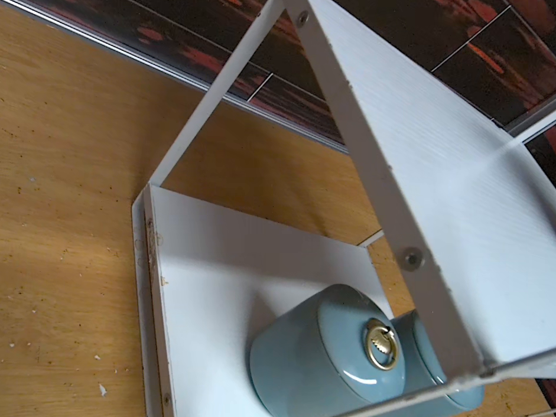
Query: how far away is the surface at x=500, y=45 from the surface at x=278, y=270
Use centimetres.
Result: 50 cm.
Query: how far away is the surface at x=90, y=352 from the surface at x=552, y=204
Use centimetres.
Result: 34 cm.
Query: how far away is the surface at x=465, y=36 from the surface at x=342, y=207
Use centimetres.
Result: 27 cm.
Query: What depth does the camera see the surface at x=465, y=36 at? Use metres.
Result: 0.64 m.
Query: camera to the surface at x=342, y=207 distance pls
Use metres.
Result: 0.61 m.
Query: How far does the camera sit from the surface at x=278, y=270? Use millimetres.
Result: 369 mm.
